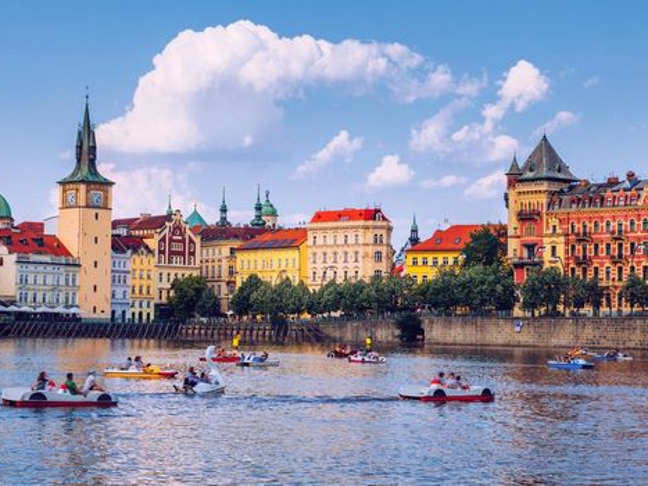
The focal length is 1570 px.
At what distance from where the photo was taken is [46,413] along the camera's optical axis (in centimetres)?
7289

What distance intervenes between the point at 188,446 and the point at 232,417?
11.9 metres

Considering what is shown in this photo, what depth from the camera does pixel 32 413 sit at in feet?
239

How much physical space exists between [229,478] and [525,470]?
11.0 m

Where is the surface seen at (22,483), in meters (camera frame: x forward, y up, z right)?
(51.28, -7.90, -9.87)

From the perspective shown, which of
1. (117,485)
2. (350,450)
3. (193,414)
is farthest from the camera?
(193,414)

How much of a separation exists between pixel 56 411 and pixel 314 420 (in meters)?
12.2

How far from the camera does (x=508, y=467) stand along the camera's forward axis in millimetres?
57711

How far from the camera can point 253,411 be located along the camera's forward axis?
251ft

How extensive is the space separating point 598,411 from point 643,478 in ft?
79.9

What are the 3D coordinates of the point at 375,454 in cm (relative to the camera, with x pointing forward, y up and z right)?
(6007, -806, 195)

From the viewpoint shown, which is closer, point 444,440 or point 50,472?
point 50,472

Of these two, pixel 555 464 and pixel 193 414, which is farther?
pixel 193 414

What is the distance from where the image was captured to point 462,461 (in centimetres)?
5880

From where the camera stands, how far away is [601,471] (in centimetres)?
5685

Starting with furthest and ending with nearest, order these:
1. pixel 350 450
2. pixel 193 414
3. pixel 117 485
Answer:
1. pixel 193 414
2. pixel 350 450
3. pixel 117 485

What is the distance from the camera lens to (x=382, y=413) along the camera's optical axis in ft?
250

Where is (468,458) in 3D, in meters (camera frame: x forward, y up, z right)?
(59.63, -8.14, 5.43)

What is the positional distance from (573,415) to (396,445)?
54.6 feet

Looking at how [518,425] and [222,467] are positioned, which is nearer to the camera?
[222,467]

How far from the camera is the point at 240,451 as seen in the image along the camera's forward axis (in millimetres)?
60294

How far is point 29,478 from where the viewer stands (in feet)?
172

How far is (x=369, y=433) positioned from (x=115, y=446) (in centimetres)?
1155
